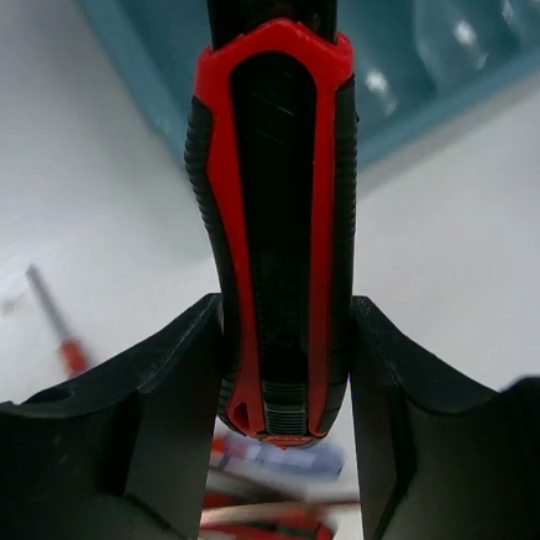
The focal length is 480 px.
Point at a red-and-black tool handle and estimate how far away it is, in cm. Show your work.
Pixel: (273, 119)
Edge pixels: (198, 197), (354, 197)
Size in the image = 354 - 198 = 156 px
Physical size ≈ 3.3 cm
Depth = focal length × physical size / size in the image = 480 × 3.3 / 156 = 10.2 cm
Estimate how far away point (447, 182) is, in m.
0.478
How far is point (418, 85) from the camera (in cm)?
43.7
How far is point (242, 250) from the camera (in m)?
0.110
